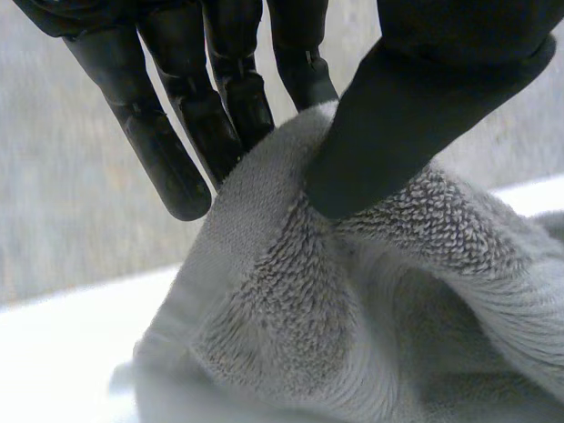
- is pixel 543,88 nearer to camera compared to pixel 131,216
= No.
- Identify whichever of pixel 28,146 and pixel 118,325 lies farther from the camera.
= pixel 28,146
- Find the depth of pixel 55,187. Measure in cm. Just the number.
= 49.9
- Which of pixel 89,357 or pixel 120,273 is the shorter distance from the camera?
= pixel 89,357
- how far away is pixel 118,325 from pixel 89,357
Measure in cm. Just the number.
= 5.8
- Any idea how far pixel 28,146 is from pixel 55,187 in cm? Just the number.
= 6.4
